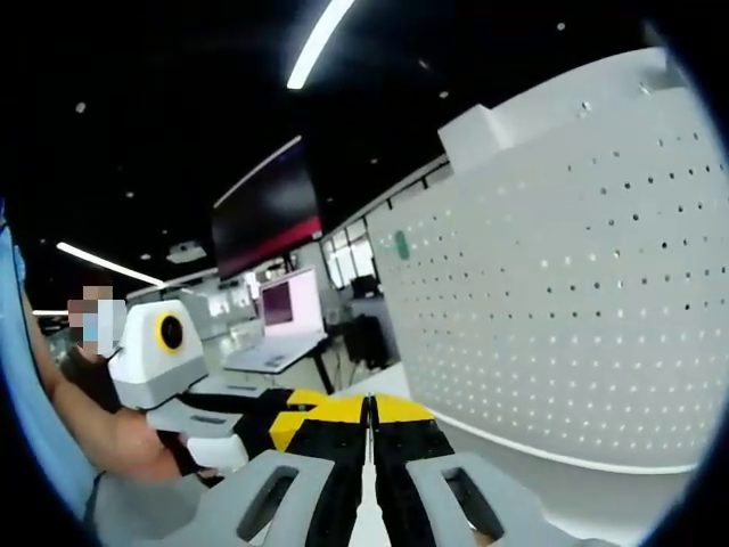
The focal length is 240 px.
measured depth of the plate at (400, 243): 36 centimetres.
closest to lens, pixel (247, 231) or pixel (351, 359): Pixel (247, 231).
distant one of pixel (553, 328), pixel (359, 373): Pixel (359, 373).
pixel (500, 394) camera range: 26 centimetres.
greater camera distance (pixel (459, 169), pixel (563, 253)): Pixel (459, 169).
